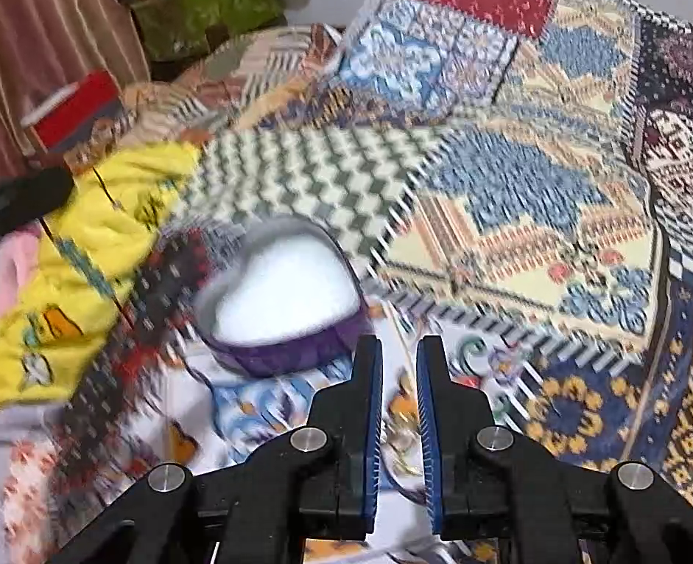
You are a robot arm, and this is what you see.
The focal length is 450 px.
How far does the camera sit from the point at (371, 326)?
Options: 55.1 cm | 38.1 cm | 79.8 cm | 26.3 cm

26.3 cm

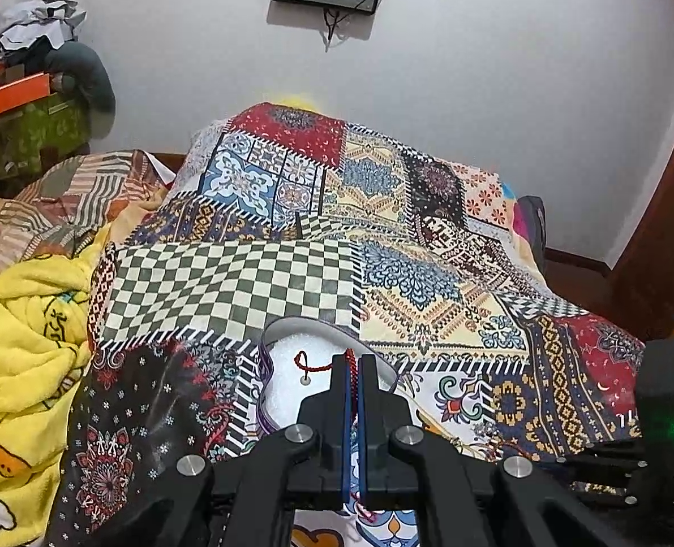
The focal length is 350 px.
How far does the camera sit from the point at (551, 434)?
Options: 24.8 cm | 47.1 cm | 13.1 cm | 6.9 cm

24.8 cm

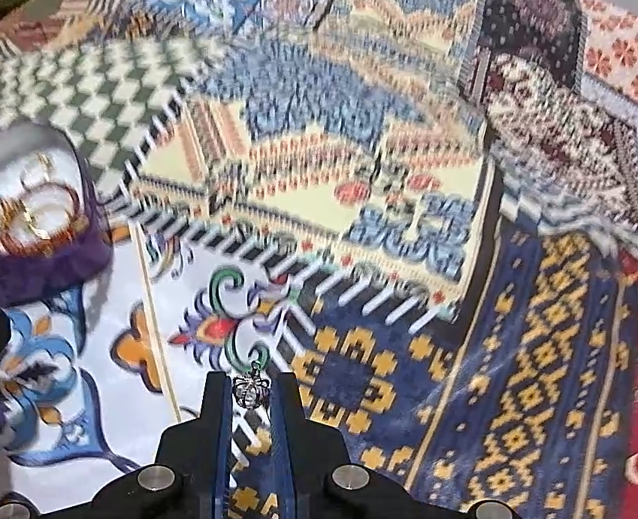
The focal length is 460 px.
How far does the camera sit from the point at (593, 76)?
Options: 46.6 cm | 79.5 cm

46.6 cm

